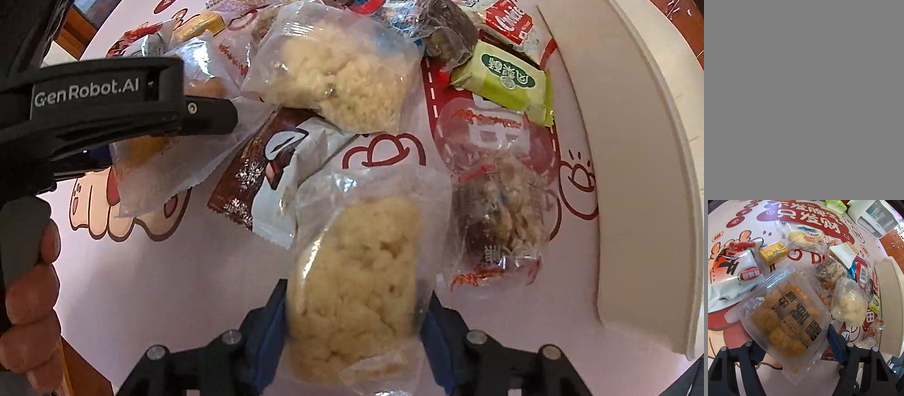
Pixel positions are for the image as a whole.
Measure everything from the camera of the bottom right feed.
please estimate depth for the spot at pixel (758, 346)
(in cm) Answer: 6.9
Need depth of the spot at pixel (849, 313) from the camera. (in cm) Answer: 13.2
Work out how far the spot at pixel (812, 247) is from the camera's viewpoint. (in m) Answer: 0.152
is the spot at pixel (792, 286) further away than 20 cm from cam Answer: nope
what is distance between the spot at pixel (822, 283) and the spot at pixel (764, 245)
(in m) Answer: 0.127
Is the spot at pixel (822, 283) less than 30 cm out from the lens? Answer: yep
